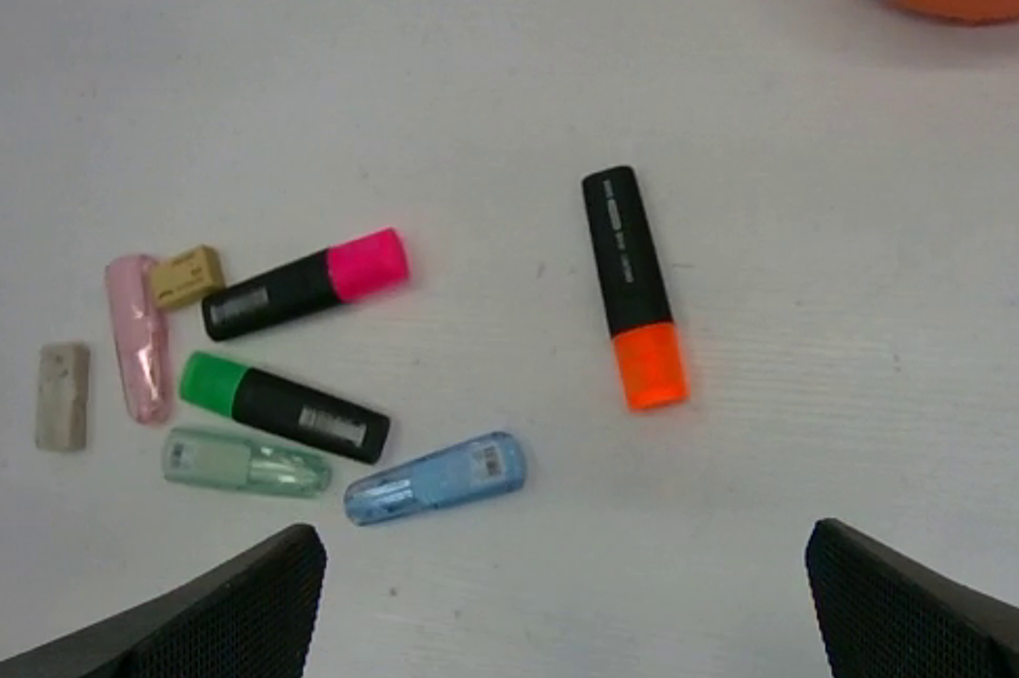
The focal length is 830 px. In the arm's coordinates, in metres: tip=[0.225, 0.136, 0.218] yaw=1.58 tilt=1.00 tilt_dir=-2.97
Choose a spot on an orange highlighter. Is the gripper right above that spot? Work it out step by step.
Orange highlighter: pixel (636, 308)
Where the gripper would land: (691, 511)
Gap right in the picture: about -0.020 m
Gap up in the picture: about 0.084 m
Picture right, in the arm's axes = (cos(yaw), sin(yaw)) = (cos(1.58), sin(1.58)) = (-0.009, 1.000)
Picture up, in the arm's axes = (-sin(yaw), cos(yaw)) = (-1.000, -0.009)
Move = gap right * picture right + gap up * picture up = -0.020 * (-0.009, 1.000) + 0.084 * (-1.000, -0.009) = (-0.084, -0.021) m
New position = tip + move = (0.225, 0.136) + (-0.084, -0.021) = (0.141, 0.115) m
Length of the move = sqrt((-0.084)^2 + (-0.021)^2) = 0.087 m
Lined up (within 0.02 m)? 0.087 >= 0.02, so no
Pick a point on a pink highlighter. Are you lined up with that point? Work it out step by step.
Pink highlighter: pixel (137, 323)
Where the gripper would land: (691, 511)
Gap right in the picture: about -0.268 m
Gap up in the picture: about 0.091 m
Picture right, in the arm's axes = (cos(yaw), sin(yaw)) = (cos(1.58), sin(1.58)) = (-0.009, 1.000)
Picture up, in the arm's axes = (-sin(yaw), cos(yaw)) = (-1.000, -0.009)
Move = gap right * picture right + gap up * picture up = -0.268 * (-0.009, 1.000) + 0.091 * (-1.000, -0.009) = (-0.089, -0.269) m
New position = tip + move = (0.225, 0.136) + (-0.089, -0.269) = (0.136, -0.133) m
Length of the move = sqrt((-0.089)^2 + (-0.269)^2) = 0.283 m
Lined up (within 0.02 m)? 0.283 >= 0.02, so no
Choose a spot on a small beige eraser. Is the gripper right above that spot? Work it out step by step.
Small beige eraser: pixel (62, 375)
Where the gripper would land: (691, 511)
Gap right in the picture: about -0.313 m
Gap up in the picture: about 0.067 m
Picture right, in the arm's axes = (cos(yaw), sin(yaw)) = (cos(1.58), sin(1.58)) = (-0.009, 1.000)
Picture up, in the arm's axes = (-sin(yaw), cos(yaw)) = (-1.000, -0.009)
Move = gap right * picture right + gap up * picture up = -0.313 * (-0.009, 1.000) + 0.067 * (-1.000, -0.009) = (-0.064, -0.314) m
New position = tip + move = (0.225, 0.136) + (-0.064, -0.314) = (0.161, -0.178) m
Length of the move = sqrt((-0.064)^2 + (-0.314)^2) = 0.320 m
Lined up (within 0.02 m)? 0.320 >= 0.02, so no
